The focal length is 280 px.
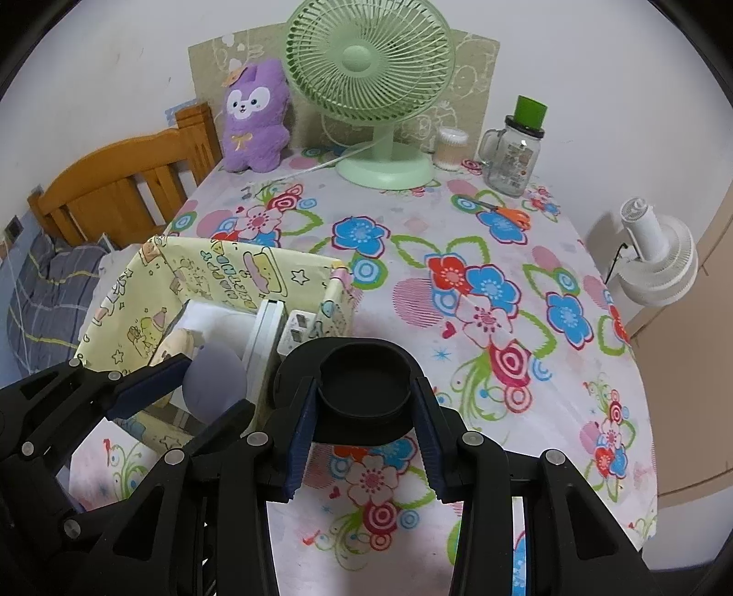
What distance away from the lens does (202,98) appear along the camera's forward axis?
0.384 meters

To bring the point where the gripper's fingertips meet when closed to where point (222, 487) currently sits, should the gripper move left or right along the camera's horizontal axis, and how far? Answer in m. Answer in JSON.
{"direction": "left", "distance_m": 0.037}

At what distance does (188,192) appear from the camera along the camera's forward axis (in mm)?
577

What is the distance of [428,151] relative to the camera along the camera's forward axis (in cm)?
50.7

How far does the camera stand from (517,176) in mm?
388

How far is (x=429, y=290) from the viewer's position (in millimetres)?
298

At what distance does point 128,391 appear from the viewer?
91 mm

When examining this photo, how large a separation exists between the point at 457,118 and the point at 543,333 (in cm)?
44.3

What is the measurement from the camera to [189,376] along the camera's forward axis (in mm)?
127

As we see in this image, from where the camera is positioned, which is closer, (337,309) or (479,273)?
(337,309)

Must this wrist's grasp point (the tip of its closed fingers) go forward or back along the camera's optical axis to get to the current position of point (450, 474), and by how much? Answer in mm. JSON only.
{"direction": "back", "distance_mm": 62}

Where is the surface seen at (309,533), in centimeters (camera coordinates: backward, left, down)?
(-16.6, 4.2, 16.8)

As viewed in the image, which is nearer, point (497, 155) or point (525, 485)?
point (525, 485)

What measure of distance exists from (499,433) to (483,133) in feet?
1.808

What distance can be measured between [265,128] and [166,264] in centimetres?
31.9

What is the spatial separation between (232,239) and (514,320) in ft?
1.193

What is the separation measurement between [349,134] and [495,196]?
31.0 cm

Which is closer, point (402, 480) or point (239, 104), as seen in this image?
point (402, 480)

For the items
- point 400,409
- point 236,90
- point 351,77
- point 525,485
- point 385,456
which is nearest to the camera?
point 525,485

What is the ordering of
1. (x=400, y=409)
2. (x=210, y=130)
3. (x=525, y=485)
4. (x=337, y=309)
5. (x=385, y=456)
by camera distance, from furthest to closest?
(x=210, y=130) > (x=385, y=456) > (x=337, y=309) > (x=400, y=409) > (x=525, y=485)

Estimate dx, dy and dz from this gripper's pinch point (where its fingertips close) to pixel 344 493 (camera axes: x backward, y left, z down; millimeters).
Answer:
(-57, 17, 101)

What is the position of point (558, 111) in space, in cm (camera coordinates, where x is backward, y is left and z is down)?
(-37.0, -41.0, -42.8)

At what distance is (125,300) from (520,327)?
390 millimetres

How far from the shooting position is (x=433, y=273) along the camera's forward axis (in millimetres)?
308

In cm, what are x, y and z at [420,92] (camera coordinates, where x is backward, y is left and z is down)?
(-25.6, -6.7, -26.4)

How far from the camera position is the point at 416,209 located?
381 mm

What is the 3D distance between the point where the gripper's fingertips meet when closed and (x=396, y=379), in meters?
0.016
